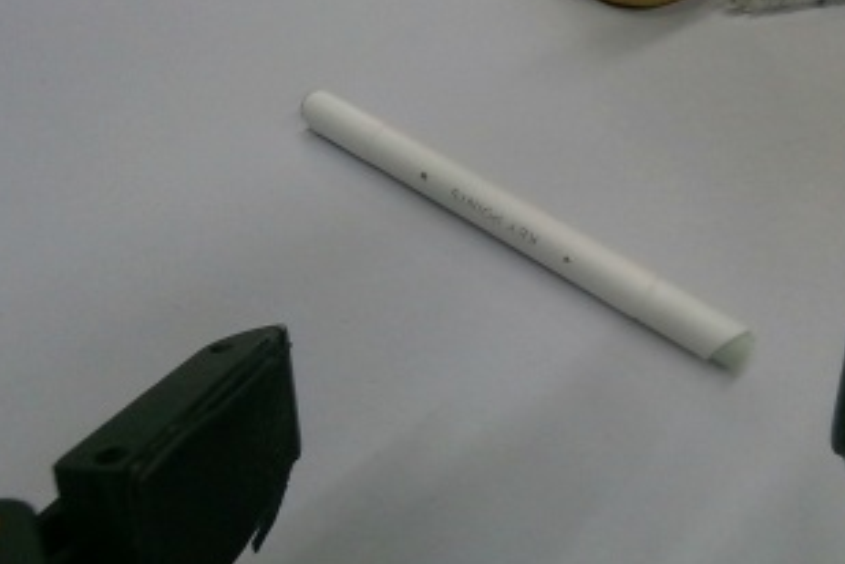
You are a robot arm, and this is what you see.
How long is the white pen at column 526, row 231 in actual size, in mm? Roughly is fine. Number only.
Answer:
146
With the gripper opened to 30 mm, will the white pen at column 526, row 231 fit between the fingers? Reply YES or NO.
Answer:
YES
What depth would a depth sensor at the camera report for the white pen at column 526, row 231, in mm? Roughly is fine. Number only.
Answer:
159
